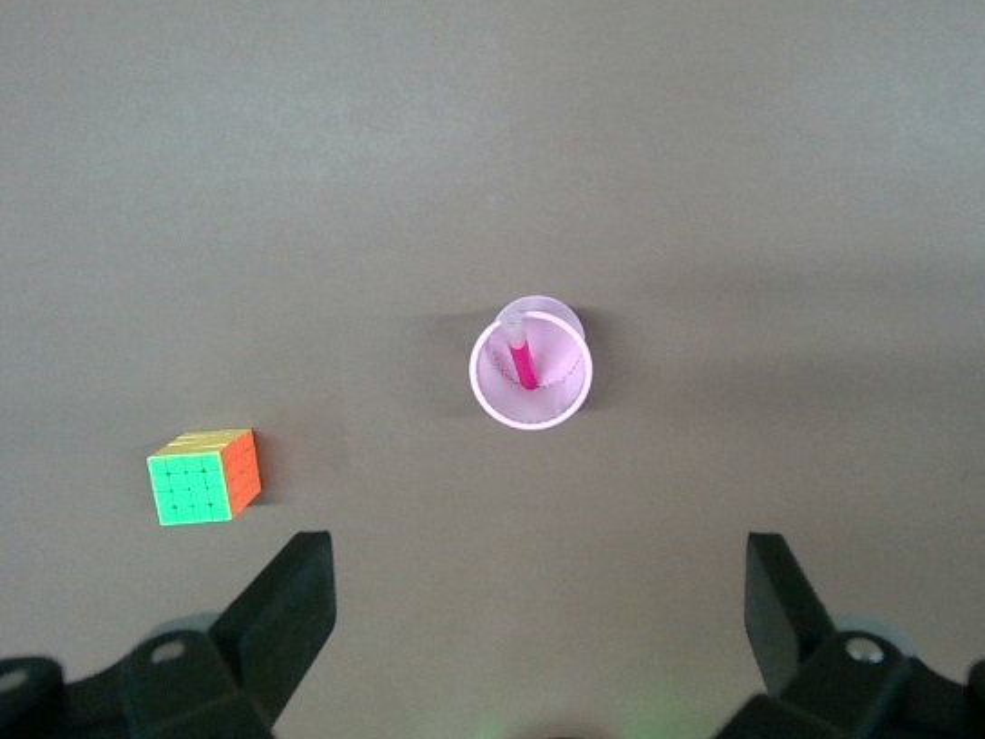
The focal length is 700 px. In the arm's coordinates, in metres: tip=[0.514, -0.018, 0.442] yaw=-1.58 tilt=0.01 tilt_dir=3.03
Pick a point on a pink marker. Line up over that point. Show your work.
Pink marker: pixel (509, 321)
Going straight down, the gripper lands at: (574, 332)
Offset right in the image ≈ -0.043 m
Offset up in the image ≈ 0.024 m
Image right, in the arm's axes = (cos(yaw), sin(yaw)) = (cos(-1.58), sin(-1.58)) = (-0.009, -1.000)
Image up, in the arm's axes = (-sin(yaw), cos(yaw)) = (1.000, -0.009)
Move = offset right × image right + offset up × image up = -0.043 × (-0.009, -1.000) + 0.024 × (1.000, -0.009) = (0.024, 0.043) m
New position = tip + move = (0.514, -0.018) + (0.024, 0.043) = (0.538, 0.025) m
Length of the move = √(0.024² + 0.043²) = 0.049 m
Lined up to begin with (within 0.02 m)? 0.049 ≥ 0.02, so no
